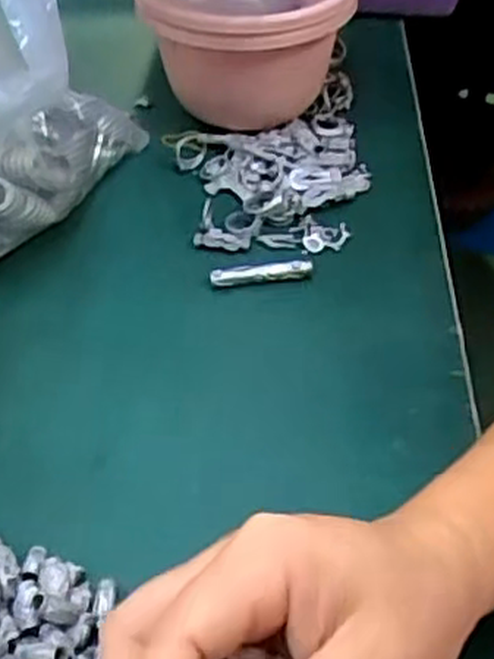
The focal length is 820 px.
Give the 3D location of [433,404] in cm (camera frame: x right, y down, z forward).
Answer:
(9.7, 3.9, 43.2)

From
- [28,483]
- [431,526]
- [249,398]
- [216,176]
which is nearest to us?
[431,526]

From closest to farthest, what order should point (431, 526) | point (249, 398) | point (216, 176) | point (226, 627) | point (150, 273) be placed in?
point (226, 627) → point (431, 526) → point (249, 398) → point (150, 273) → point (216, 176)

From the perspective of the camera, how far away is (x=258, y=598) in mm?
230

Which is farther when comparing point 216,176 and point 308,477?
point 216,176

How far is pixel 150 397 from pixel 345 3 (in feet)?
0.889

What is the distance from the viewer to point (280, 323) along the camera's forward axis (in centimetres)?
46.9

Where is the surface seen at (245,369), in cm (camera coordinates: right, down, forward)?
(-0.1, 2.1, 45.1)

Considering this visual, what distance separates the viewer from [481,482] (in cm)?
29.6

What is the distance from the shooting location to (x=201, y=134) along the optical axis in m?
0.567

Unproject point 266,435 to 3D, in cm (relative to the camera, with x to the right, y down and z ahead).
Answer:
(1.0, 5.5, 42.9)

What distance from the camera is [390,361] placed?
0.451m

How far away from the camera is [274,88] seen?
1.824 ft

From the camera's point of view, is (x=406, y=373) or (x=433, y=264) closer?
(x=406, y=373)

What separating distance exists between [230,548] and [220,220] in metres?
0.299

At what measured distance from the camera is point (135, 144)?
56.0 centimetres

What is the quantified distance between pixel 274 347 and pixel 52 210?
0.161 metres

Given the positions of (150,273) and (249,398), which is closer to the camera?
(249,398)

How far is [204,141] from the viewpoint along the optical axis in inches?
22.23

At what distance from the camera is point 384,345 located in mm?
458

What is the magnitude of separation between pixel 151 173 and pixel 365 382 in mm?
214

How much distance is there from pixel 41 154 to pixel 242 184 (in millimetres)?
131

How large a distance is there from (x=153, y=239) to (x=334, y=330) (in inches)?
5.26
